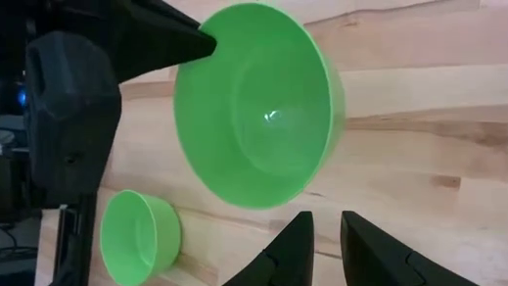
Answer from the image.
In the plane perpendicular to the gripper's axis, the tool must move to align with the green bowl @ (141,233) by 23.2 centimetres to the left and 17.4 centimetres down.
